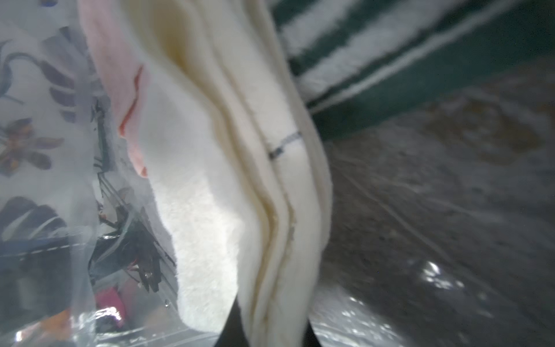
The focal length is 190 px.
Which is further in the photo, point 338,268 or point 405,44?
point 338,268

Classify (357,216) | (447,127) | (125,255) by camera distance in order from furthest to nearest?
(125,255) > (357,216) > (447,127)

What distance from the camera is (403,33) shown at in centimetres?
6.2

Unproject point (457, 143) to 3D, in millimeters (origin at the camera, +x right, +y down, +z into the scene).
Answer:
(58, -8, 60)

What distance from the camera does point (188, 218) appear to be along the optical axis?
0.14 meters

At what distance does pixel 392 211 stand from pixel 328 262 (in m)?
0.04

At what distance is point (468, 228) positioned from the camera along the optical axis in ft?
0.20

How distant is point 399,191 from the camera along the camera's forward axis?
0.239 feet

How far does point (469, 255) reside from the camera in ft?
0.21

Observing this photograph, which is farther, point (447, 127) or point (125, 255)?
point (125, 255)

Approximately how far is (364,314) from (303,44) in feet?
0.38

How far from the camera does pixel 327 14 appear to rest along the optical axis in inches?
2.87

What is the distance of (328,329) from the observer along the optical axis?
0.11m

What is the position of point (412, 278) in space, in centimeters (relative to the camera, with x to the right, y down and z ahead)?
(5.5, 3.9, 7.5)

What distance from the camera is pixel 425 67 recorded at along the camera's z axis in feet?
0.20
